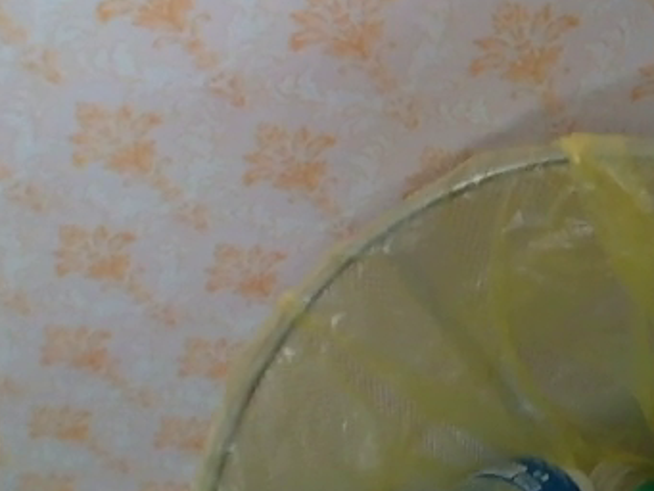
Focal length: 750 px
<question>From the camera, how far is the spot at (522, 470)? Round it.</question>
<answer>Roughly 41 centimeters from the viewpoint.</answer>
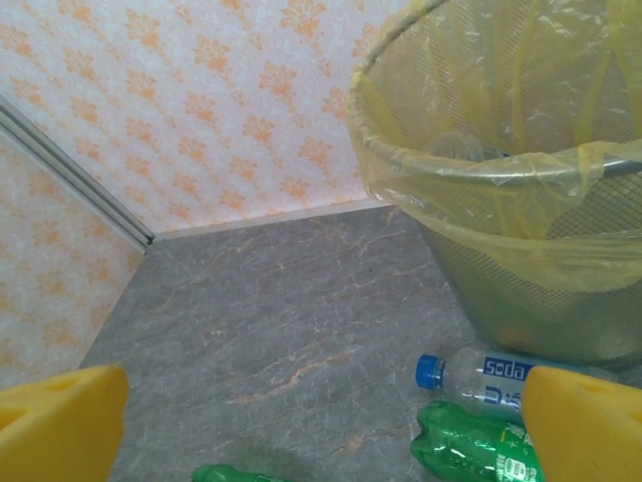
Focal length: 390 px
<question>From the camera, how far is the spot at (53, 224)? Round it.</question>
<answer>Roughly 74 centimeters from the viewpoint.</answer>
